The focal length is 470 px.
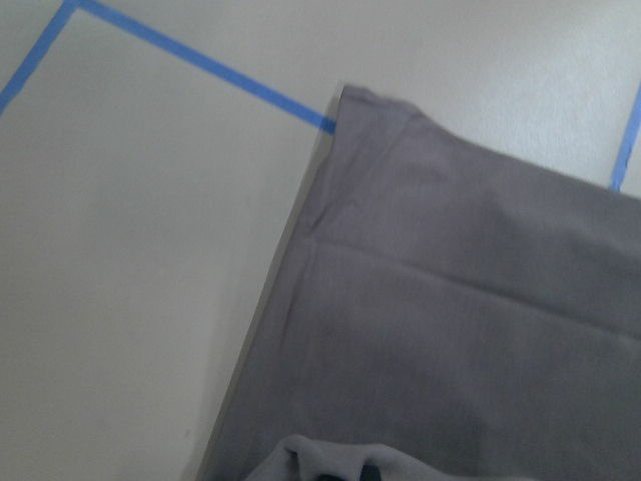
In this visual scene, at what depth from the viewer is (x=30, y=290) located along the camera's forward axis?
0.869 feet

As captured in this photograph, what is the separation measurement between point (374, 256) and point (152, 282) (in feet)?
0.44

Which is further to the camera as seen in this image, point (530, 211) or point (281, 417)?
point (530, 211)

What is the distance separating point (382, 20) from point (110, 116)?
0.654 feet

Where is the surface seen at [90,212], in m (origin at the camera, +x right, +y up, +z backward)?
(-0.138, 0.018, -0.279)

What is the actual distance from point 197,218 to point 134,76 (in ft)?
0.34

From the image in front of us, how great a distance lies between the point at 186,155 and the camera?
0.967ft

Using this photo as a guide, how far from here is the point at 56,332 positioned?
26.2cm

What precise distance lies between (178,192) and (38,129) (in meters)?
0.09

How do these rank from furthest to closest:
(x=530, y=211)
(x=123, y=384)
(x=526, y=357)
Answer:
(x=530, y=211) → (x=526, y=357) → (x=123, y=384)

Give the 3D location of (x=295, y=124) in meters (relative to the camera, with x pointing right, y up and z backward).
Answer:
(-0.017, 0.079, -0.310)

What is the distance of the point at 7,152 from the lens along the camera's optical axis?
0.28m

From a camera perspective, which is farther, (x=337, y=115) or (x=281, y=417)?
(x=337, y=115)

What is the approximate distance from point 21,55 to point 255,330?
0.746 feet

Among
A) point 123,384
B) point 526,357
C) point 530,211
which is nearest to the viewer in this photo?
point 123,384

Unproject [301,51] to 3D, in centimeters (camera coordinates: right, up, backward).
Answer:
(-1.3, 13.2, -32.2)

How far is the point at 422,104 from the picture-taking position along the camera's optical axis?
0.33 metres

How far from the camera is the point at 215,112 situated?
0.996 feet

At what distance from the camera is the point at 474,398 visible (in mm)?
282

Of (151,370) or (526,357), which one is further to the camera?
(526,357)

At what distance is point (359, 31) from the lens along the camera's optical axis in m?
0.33

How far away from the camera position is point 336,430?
0.888 feet

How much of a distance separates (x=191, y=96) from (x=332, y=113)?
0.09 metres
